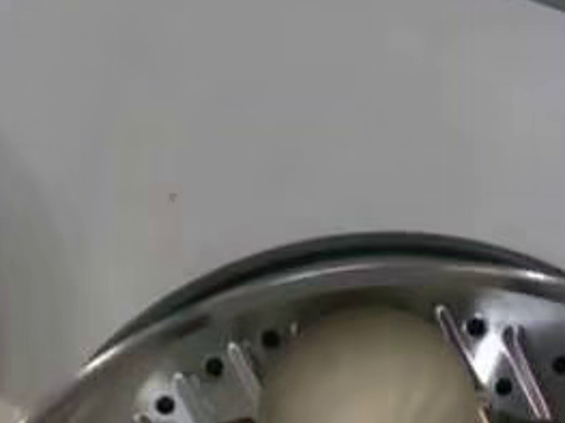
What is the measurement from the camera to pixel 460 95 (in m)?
0.386

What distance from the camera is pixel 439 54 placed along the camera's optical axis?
1.268 ft

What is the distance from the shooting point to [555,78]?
0.381m

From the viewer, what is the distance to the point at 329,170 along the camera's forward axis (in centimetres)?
39.4

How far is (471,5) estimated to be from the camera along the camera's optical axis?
384 mm

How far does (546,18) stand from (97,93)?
246mm

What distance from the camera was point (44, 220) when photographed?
40.6 cm

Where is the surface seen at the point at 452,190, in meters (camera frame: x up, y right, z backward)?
(0.012, 0.095, -0.389)

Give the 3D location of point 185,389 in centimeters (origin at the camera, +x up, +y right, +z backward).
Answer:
(-6.7, -3.6, -26.5)

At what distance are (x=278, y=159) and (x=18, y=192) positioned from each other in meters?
0.143

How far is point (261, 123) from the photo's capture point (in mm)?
396

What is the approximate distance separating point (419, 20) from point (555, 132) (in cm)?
9.6

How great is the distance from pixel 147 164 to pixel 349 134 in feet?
0.366

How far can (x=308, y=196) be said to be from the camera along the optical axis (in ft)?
1.297

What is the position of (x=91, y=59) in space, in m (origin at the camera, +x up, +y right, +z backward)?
(0.080, -0.101, -0.401)

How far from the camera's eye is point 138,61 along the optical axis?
1.311 ft

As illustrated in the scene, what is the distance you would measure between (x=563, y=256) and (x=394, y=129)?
11.9cm
